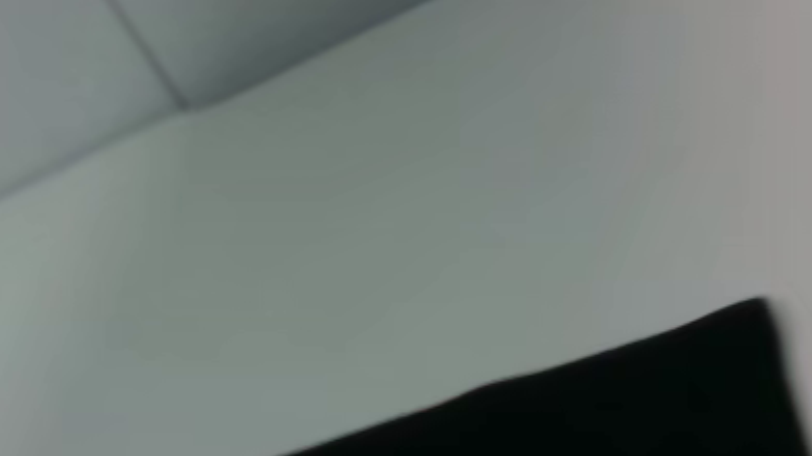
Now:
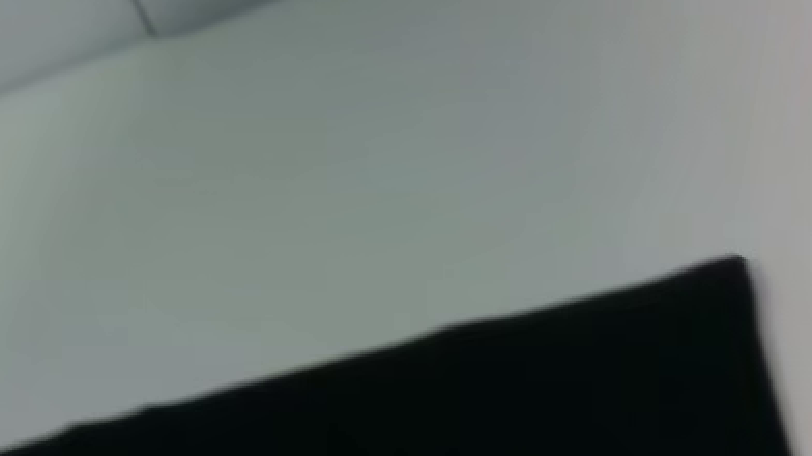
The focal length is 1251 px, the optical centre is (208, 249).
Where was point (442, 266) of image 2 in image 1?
[473, 323]
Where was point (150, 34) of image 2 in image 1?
[180, 106]
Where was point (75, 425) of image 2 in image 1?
out of view
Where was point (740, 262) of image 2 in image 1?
[763, 304]
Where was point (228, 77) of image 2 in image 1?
[258, 144]
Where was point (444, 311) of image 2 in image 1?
[478, 370]
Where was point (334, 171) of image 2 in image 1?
[364, 232]
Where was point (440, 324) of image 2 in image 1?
[474, 383]
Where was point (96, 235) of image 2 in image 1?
[139, 312]
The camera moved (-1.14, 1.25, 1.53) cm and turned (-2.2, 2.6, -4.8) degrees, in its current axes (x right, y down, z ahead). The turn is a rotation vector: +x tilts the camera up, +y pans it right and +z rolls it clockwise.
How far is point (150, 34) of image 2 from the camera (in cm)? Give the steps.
Same point in image 1: (180, 106)
Lens distortion: small
Corrected for the turn = (180, 106) rotated by (2.2, -2.6, 4.8) degrees = (137, 53)
Disparity in y = 53 − 34 = 19 px
Pixels from centre = 53 − 249 = -196 px
Depth = (focal length × move down − pixels from centre × move ahead) ÷ disparity = (1251 × 1.25 − (-196) × 1.53) ÷ 19 = (1563.75 − (-299.88)) ÷ 19 = 1863.63 ÷ 19 = 98.1 cm
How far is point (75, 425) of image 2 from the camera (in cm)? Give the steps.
Same point in image 1: out of view, so can't triangulate
Depth by eye ≈ 55.4 cm
